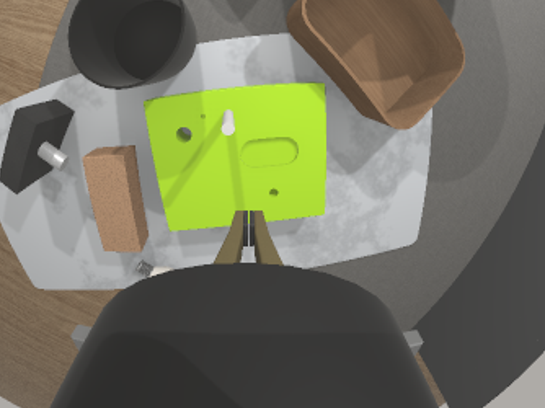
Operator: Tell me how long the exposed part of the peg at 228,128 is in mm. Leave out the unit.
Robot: 68
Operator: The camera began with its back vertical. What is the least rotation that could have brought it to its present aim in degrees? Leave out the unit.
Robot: 62
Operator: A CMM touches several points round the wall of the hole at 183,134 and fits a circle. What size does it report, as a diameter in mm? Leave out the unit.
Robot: 14
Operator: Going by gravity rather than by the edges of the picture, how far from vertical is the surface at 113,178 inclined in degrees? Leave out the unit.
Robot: 90
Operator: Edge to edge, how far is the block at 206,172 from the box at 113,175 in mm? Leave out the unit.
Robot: 27
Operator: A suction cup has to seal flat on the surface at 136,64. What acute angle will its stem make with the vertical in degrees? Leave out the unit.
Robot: 1
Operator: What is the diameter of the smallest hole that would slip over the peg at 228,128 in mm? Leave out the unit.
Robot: 8
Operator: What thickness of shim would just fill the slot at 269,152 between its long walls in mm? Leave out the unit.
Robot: 27
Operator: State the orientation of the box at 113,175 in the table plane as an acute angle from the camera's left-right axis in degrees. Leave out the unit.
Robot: 88
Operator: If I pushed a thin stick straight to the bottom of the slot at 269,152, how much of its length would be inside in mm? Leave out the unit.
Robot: 3
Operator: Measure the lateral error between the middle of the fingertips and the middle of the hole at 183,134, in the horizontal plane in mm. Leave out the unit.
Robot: 56
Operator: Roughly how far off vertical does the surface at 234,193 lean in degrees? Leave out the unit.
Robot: 90
